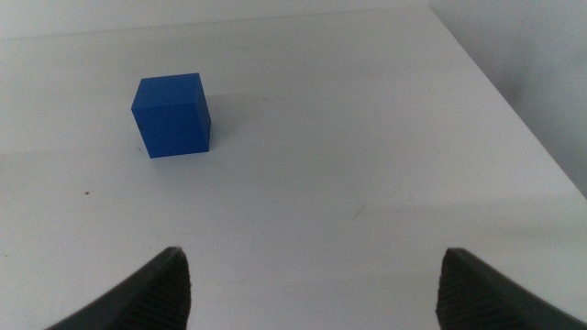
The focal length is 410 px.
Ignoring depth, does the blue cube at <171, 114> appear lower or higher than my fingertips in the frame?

Higher.

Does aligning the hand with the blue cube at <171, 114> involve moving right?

No.

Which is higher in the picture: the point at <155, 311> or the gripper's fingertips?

The gripper's fingertips.

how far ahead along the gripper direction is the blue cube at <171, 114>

23.4 centimetres.

